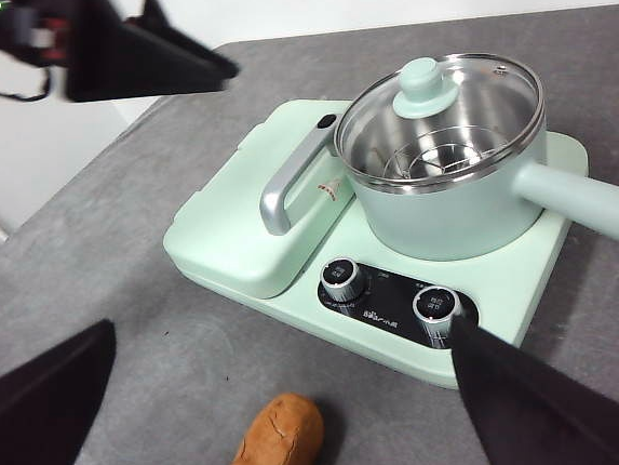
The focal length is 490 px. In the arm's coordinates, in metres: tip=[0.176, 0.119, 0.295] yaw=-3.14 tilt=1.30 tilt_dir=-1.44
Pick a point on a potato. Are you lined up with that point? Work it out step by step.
Potato: pixel (281, 442)
Going straight down, the gripper lands: below the picture
Offset right in the picture ≈ -0.104 m
Offset up in the picture ≈ 0.096 m
Picture right, in the arm's axes = (cos(yaw), sin(yaw)) = (cos(-3.14), sin(-3.14)) = (-1.000, -0.002)
Picture up, in the arm's axes = (-sin(yaw), cos(yaw)) = (0.002, -1.000)
Move = offset right × picture right + offset up × picture up = -0.104 × (-1.000, -0.002) + 0.096 × (0.002, -1.000) = (0.104, -0.096) m
Target = tip + move = (0.176, 0.119) + (0.104, -0.096) = (0.280, 0.023) m
Length of the move = √(0.104² + (-0.096)²) = 0.142 m
Lined up (within 0.02 m)? 0.142 ≥ 0.02, so no
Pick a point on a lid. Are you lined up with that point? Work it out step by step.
Lid: pixel (435, 125)
Going straight down, the gripper lands: below the picture
Offset right in the picture ≈ 0.074 m
Offset up in the picture ≈ 0.267 m
Picture right, in the arm's axes = (cos(yaw), sin(yaw)) = (cos(-3.14), sin(-3.14)) = (-1.000, -0.002)
Picture up, in the arm's axes = (-sin(yaw), cos(yaw)) = (0.002, -1.000)
Move = offset right × picture right + offset up × picture up = 0.074 × (-1.000, -0.002) + 0.267 × (0.002, -1.000) = (-0.073, -0.267) m
Target = tip + move = (0.176, 0.119) + (-0.073, -0.267) = (0.103, -0.148) m
Length of the move = √((-0.073)² + (-0.267)²) = 0.277 m
Lined up (within 0.02 m)? 0.277 ≥ 0.02, so no
